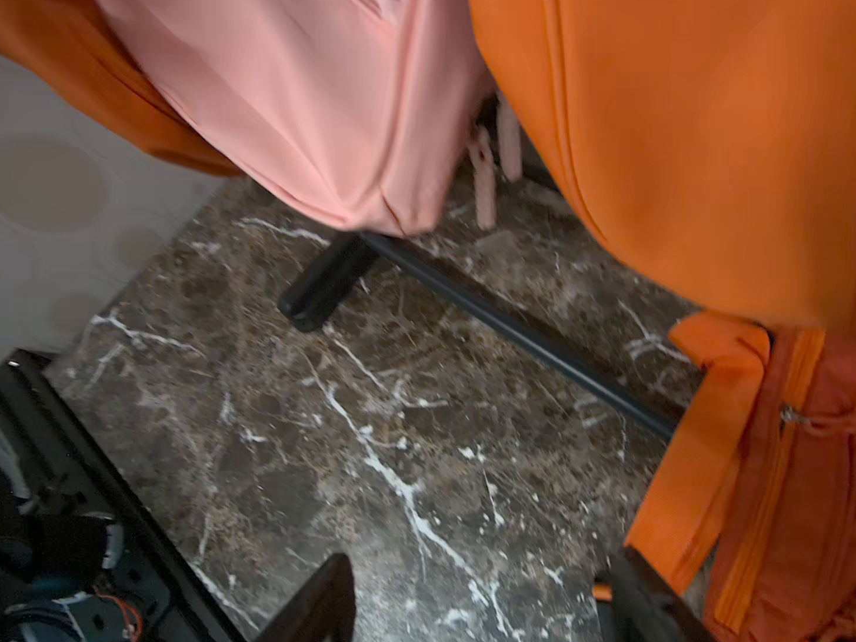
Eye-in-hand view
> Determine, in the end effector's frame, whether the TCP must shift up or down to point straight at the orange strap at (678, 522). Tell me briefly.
You'd move down.
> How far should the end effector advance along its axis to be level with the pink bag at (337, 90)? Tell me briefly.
Looks like 17.3 cm.
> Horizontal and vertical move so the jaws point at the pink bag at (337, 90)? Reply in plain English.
7.7 cm to the left and 10.7 cm up in the gripper frame.
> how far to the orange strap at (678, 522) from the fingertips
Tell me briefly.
24.0 cm, roughly.
